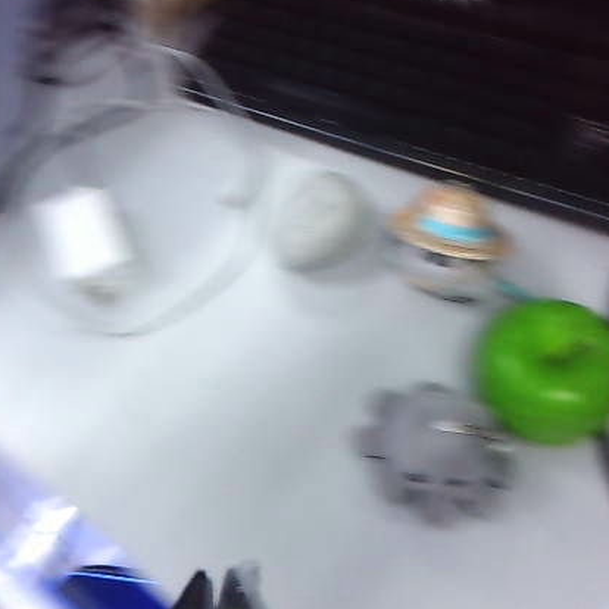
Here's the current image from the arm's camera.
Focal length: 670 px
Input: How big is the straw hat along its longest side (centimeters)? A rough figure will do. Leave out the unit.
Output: 6
